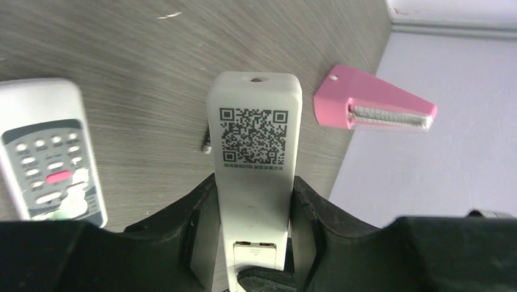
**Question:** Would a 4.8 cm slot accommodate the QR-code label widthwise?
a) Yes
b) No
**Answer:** a) Yes

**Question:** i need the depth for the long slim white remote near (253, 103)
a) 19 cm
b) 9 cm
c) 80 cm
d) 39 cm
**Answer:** b) 9 cm

